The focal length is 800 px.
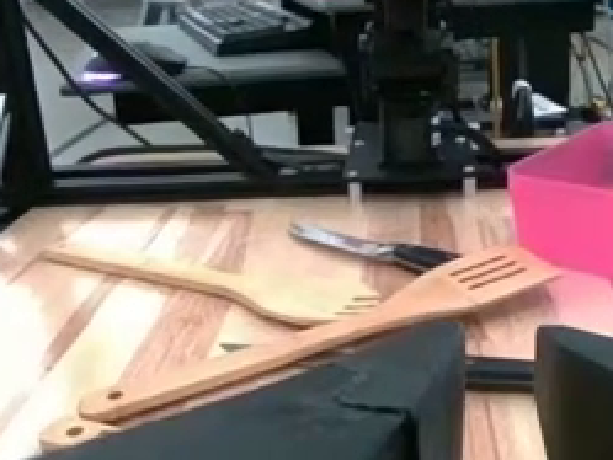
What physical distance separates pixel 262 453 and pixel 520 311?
48.7cm

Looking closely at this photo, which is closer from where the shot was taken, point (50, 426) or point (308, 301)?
point (50, 426)

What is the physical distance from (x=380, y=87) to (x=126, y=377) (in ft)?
1.24

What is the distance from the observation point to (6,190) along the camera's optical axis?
0.81 m

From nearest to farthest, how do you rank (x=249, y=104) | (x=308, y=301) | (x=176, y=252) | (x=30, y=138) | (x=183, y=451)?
(x=183, y=451)
(x=308, y=301)
(x=176, y=252)
(x=30, y=138)
(x=249, y=104)

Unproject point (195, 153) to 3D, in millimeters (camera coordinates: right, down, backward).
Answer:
(-116, -84, -903)

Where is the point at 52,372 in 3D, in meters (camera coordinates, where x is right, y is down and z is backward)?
(-0.145, 0.083, -0.499)

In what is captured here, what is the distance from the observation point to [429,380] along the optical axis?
0.232ft

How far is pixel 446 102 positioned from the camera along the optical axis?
0.76m

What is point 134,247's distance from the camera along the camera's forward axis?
2.246 feet

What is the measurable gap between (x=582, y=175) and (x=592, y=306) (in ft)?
0.66

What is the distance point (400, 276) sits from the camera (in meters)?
0.59

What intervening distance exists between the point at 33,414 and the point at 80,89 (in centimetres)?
51.9

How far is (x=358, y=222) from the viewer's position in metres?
0.70

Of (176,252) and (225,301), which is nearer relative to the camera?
(225,301)

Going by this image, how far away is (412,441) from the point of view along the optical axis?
2.42 inches

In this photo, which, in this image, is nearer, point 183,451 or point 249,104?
point 183,451

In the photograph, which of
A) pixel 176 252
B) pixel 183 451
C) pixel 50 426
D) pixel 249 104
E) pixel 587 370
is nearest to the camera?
pixel 183 451

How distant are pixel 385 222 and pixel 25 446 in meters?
0.35

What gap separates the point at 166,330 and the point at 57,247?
0.609 feet

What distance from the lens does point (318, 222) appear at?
706 millimetres

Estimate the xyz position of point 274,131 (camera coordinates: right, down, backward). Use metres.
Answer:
(-0.038, -0.134, -1.107)

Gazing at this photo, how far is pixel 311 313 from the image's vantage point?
53.7 centimetres
